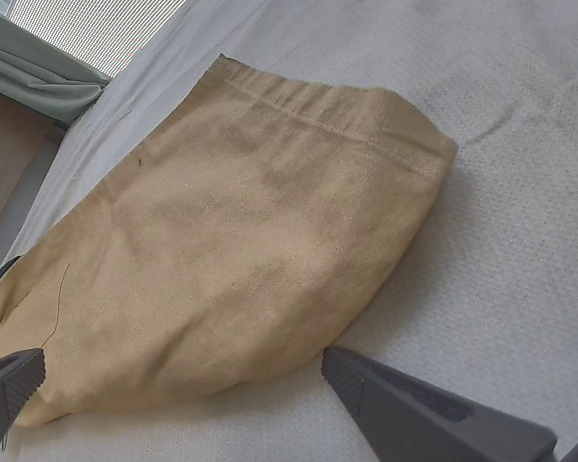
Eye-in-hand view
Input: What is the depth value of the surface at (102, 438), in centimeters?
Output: About 13.6 cm.
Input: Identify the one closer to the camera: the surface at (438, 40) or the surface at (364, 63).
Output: The surface at (438, 40).
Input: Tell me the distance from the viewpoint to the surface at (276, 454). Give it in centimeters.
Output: About 9.5 cm.
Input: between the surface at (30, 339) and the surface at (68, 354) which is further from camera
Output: The surface at (30, 339).
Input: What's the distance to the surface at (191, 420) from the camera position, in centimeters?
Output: About 11.8 cm.
